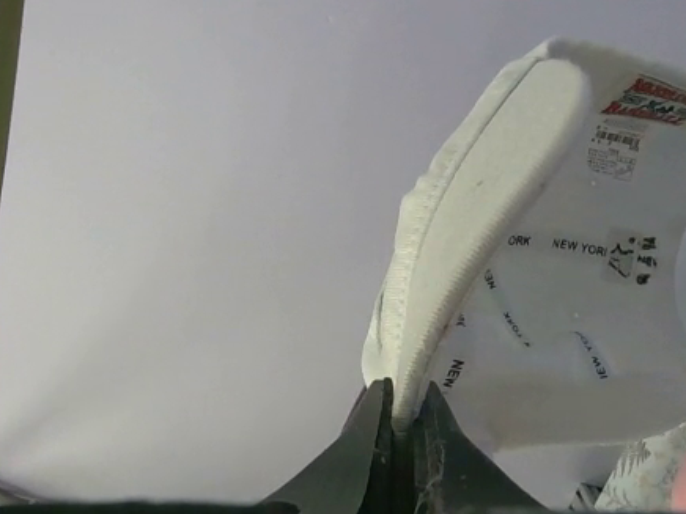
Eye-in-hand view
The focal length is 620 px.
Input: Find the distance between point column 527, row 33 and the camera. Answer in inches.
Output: Around 29.7 in
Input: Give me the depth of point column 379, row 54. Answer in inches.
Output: Around 30.4 in
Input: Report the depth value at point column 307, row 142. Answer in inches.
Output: Around 31.9 in
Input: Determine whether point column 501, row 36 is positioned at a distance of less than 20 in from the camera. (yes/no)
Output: No
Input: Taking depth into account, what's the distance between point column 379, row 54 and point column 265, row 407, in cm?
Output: Around 52.3 cm
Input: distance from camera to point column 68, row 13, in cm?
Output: Around 78.6 cm
